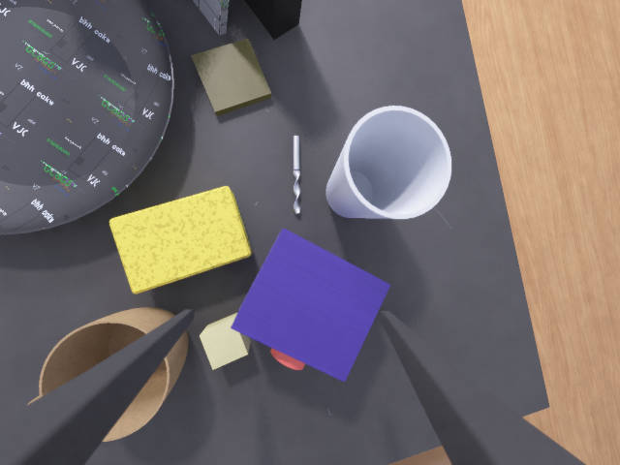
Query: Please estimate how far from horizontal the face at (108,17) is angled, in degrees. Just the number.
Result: 27
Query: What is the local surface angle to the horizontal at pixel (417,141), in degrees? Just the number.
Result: 84
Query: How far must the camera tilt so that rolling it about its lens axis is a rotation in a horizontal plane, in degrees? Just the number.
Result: 9
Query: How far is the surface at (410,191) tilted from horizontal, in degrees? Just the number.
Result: 84
